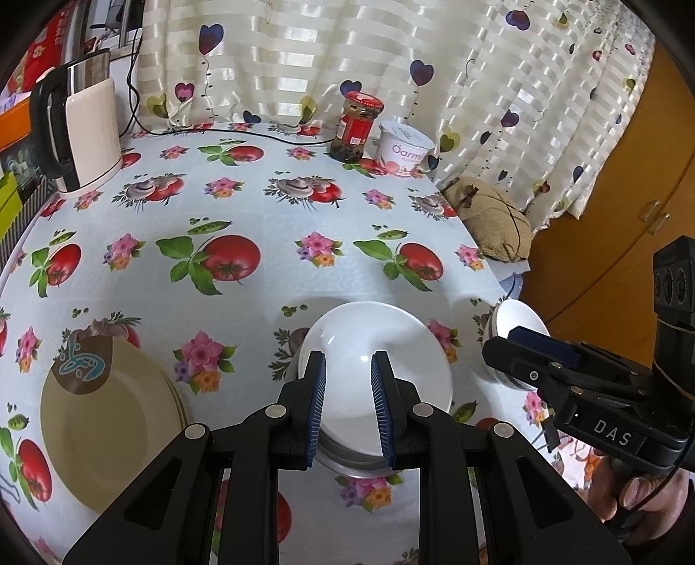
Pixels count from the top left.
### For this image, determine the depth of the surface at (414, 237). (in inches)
15.1 in

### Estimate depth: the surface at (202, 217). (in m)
0.293 m

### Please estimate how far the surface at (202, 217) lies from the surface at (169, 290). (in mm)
113 mm

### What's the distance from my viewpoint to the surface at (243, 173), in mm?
367 mm

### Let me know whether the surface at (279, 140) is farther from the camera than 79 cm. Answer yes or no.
No

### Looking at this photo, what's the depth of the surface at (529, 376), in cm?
11.6 cm

